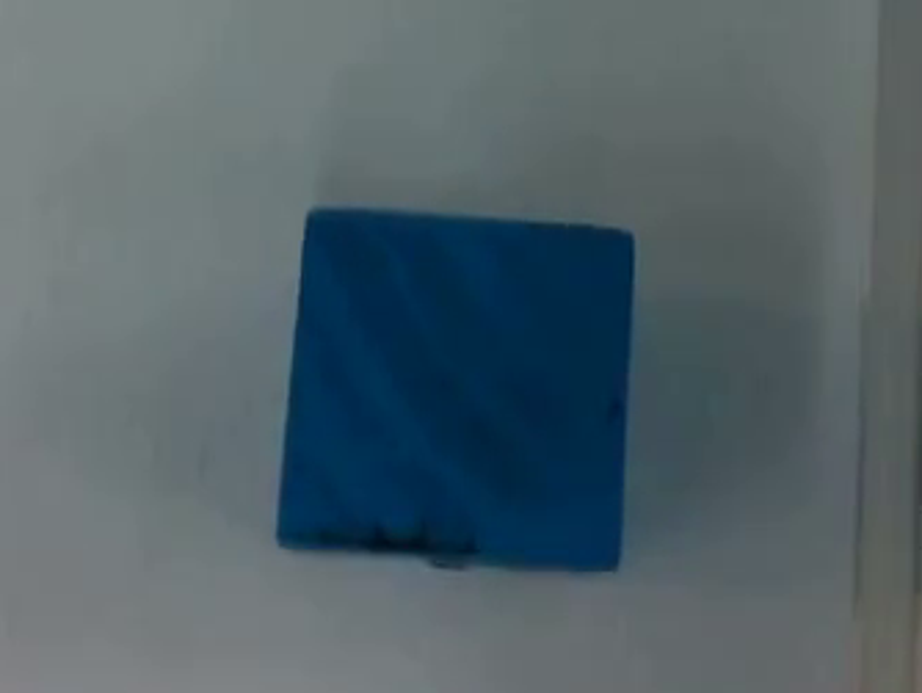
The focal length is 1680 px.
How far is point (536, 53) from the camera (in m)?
0.308
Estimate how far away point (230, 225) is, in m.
0.299
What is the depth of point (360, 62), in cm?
30.7
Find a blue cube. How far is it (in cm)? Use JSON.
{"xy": [459, 390], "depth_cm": 24.1}
